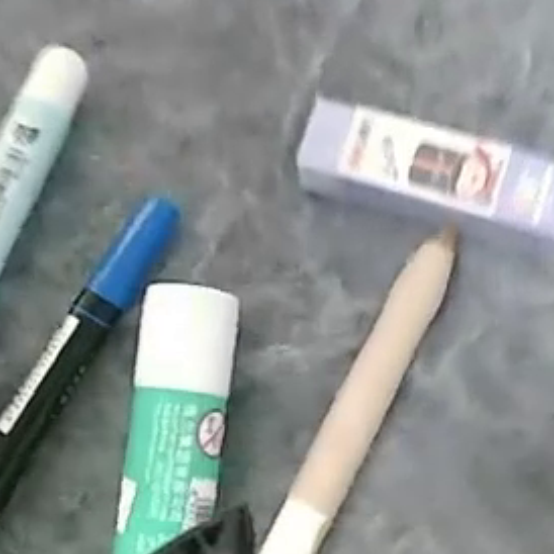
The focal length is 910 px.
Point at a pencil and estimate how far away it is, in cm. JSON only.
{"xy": [358, 395], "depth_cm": 19.2}
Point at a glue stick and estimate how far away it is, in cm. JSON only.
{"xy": [178, 423], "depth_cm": 18.2}
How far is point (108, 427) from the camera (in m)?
0.200
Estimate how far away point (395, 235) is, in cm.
20.5
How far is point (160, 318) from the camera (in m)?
0.186
